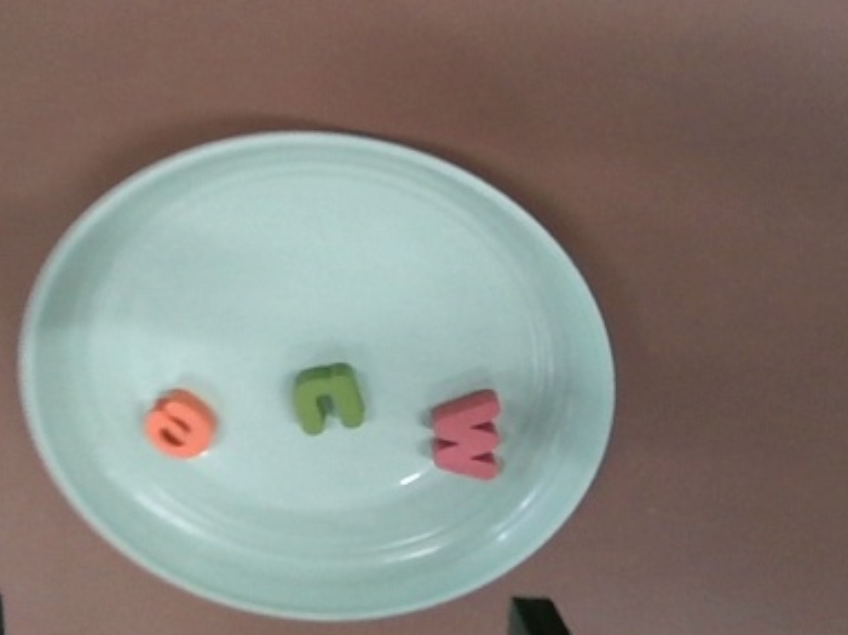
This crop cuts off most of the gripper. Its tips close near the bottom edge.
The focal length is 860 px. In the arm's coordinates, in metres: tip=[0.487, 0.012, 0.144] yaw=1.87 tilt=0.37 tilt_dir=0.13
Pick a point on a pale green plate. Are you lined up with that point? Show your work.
Pale green plate: at (249, 262)
Where the gripper would land: (310, 284)
Gap right in the picture ≈ -0.020 m
Gap up in the picture ≈ 0.008 m
Picture right, in the arm's axes = (cos(yaw), sin(yaw)) = (cos(1.87), sin(1.87)) = (-0.295, 0.956)
Picture up, in the arm's axes = (-sin(yaw), cos(yaw)) = (-0.956, -0.295)
Move = gap right · picture right + gap up · picture up = -0.020 · (-0.295, 0.956) + 0.008 · (-0.956, -0.295) = (-0.002, -0.021) m
New position = tip + move = (0.487, 0.012) + (-0.002, -0.021) = (0.485, -0.009) m
Distance to move = √((-0.002)² + (-0.021)²) = 0.021 m
Lined up (within 0.02 m)? 0.021 ≥ 0.02, so no
